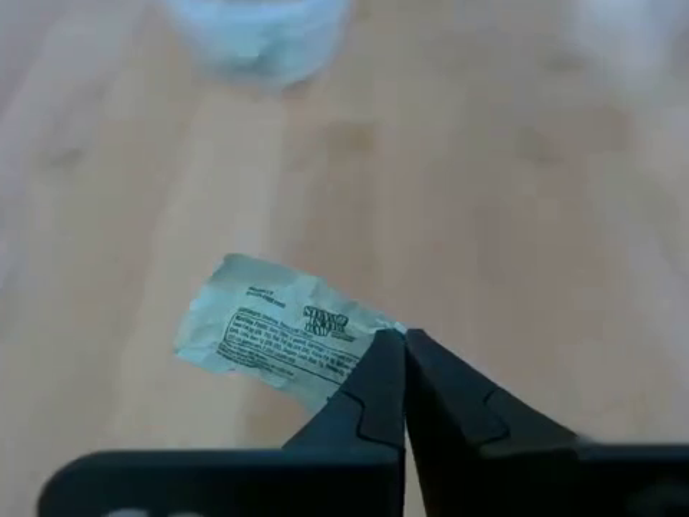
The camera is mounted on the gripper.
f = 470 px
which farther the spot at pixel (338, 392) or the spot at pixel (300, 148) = spot at pixel (300, 148)
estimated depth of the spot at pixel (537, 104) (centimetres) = 25
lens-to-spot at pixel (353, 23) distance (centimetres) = 28
